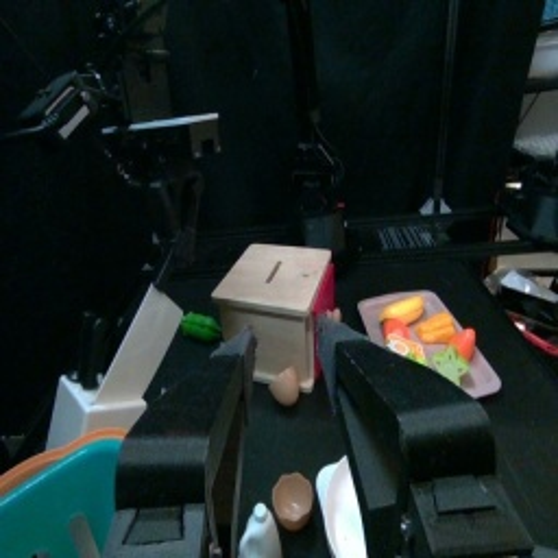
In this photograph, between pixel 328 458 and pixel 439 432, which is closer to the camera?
pixel 439 432

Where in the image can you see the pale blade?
(140, 354)

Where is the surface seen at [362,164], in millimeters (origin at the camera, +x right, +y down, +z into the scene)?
(211, -224, 870)

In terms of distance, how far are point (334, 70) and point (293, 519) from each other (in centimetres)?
73.3

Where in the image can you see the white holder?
(83, 406)

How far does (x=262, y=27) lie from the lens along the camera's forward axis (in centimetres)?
79.8

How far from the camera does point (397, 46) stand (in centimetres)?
78.8

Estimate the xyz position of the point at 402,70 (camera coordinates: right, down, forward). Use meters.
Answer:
(0.287, -0.372, 0.797)

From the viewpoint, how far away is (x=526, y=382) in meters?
0.474

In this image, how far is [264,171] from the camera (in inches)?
35.51

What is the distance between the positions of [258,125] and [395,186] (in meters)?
0.372

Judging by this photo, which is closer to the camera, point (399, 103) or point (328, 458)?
point (328, 458)

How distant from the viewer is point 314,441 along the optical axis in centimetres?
44.1

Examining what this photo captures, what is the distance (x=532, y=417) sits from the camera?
433 millimetres

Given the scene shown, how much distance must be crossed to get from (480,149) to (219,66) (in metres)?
0.649

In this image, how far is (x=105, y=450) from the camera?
1.024 ft

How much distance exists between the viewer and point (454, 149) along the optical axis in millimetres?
847

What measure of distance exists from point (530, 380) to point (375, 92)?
57.2 centimetres

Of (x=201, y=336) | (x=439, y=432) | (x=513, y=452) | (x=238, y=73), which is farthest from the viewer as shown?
(x=238, y=73)
